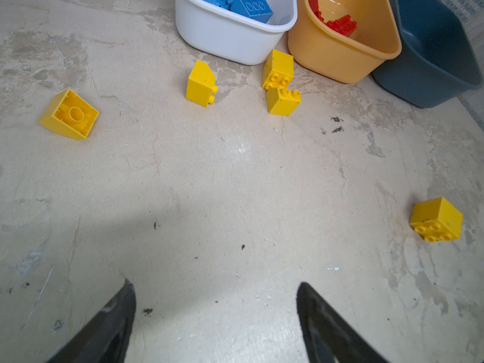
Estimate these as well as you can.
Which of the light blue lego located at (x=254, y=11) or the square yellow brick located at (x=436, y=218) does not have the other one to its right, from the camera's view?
the square yellow brick
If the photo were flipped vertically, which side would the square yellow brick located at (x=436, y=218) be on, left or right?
right
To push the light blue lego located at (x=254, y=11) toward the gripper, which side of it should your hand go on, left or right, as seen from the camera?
right
